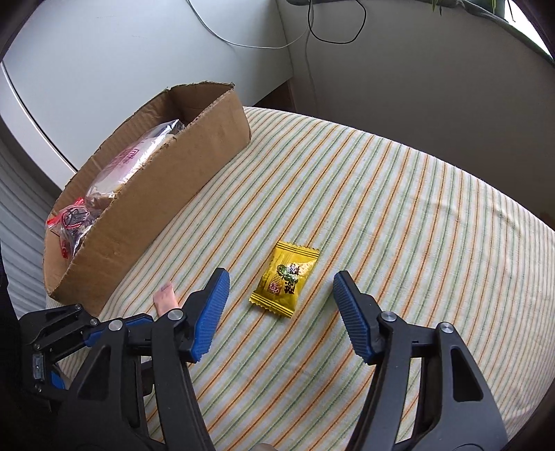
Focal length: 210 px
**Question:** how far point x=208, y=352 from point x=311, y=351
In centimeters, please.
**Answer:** 6.5 cm

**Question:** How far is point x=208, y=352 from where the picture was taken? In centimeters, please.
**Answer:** 11.3 cm

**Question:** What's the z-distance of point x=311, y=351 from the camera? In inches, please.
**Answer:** 4.1 in

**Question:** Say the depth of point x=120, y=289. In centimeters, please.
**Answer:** 14.9 cm

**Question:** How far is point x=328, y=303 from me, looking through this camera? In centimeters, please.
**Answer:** 11.7 cm

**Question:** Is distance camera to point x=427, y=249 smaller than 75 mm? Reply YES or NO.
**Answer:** NO

